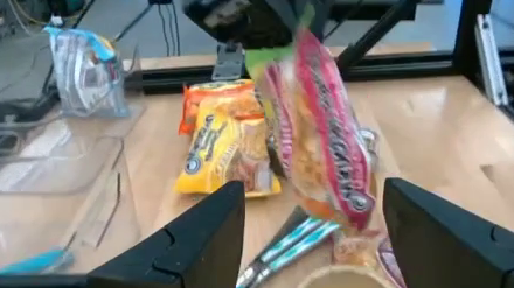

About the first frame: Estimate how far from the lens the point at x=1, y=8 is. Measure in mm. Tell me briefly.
Maybe 3904 millimeters.
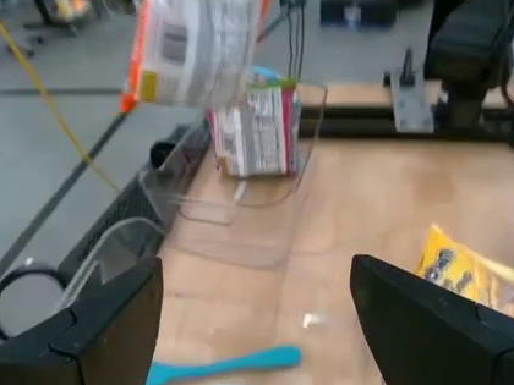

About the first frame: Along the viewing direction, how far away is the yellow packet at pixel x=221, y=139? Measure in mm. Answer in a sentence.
The yellow packet at pixel x=221, y=139 sits about 446 millimeters away.
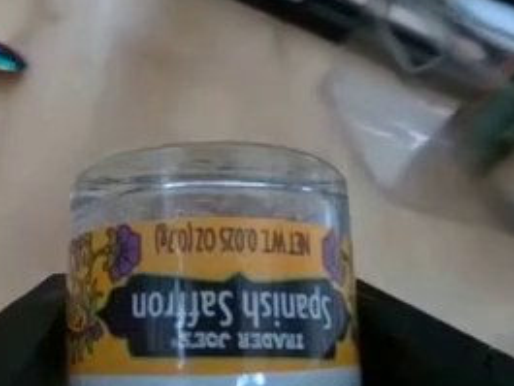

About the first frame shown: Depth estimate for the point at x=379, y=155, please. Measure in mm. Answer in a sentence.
It's roughly 468 millimeters from the lens.
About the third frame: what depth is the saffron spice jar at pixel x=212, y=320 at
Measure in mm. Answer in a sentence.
The saffron spice jar at pixel x=212, y=320 sits about 73 millimeters away.
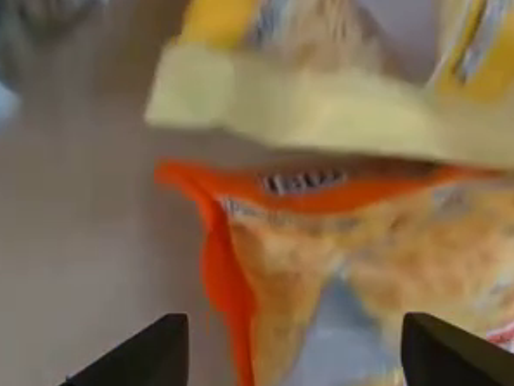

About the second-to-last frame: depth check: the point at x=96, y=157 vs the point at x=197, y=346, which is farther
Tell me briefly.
The point at x=96, y=157.
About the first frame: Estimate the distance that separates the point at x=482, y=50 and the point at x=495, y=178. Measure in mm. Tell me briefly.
~259 millimeters
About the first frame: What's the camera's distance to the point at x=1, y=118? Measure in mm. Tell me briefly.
Approximately 594 millimeters.
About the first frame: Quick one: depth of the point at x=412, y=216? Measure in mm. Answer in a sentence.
Its depth is about 86 millimeters.
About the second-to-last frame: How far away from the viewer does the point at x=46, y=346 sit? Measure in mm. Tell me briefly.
Roughly 74 millimeters.
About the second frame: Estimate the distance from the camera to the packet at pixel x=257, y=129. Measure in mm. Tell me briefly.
504 millimeters.
